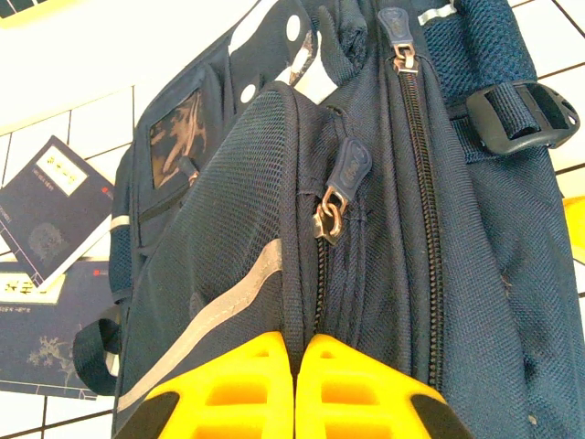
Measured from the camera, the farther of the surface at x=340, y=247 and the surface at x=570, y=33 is the surface at x=570, y=33.
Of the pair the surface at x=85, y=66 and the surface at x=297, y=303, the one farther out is the surface at x=85, y=66.
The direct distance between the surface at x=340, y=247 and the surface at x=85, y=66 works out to 533 mm.
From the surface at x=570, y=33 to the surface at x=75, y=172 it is 567 mm.
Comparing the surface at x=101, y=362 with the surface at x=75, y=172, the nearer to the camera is the surface at x=101, y=362.
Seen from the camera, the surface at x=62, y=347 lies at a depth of 358 mm.
